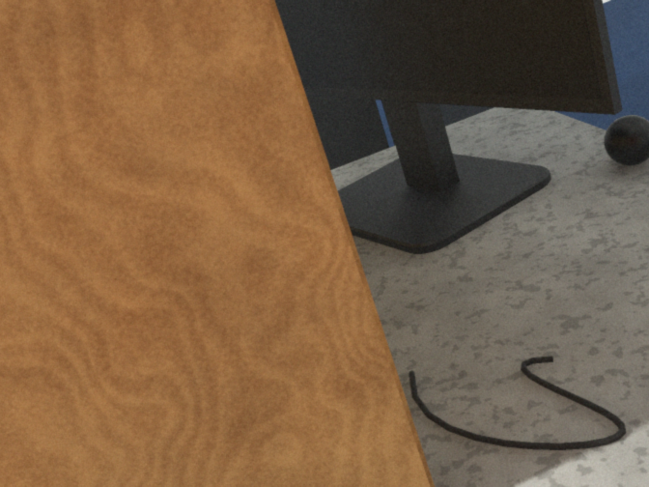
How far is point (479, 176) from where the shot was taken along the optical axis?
839mm

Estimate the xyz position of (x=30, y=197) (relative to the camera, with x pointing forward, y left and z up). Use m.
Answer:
(0.346, 0.120, 0.019)

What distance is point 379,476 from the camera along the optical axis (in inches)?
16.86

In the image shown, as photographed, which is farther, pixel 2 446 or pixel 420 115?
pixel 420 115

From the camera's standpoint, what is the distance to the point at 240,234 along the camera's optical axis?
37.1 centimetres

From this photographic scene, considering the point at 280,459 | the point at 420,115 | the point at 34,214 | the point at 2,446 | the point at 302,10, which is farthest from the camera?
the point at 302,10

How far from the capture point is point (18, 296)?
35.8 centimetres

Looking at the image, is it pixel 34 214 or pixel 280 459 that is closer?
pixel 34 214

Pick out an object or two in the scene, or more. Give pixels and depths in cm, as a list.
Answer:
- monitor [455, 71]: 71.2 cm
- ball [631, 140]: 74.8 cm

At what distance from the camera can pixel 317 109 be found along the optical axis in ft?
8.87

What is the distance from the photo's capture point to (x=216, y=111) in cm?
35.2

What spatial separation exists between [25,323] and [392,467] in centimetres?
19.2

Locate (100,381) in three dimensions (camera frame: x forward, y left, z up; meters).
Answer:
(0.378, 0.100, -0.062)

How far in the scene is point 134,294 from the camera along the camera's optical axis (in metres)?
0.37

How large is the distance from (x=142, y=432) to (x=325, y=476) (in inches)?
3.71

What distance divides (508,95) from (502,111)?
0.37 metres

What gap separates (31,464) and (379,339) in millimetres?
169

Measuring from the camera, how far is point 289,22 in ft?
2.97
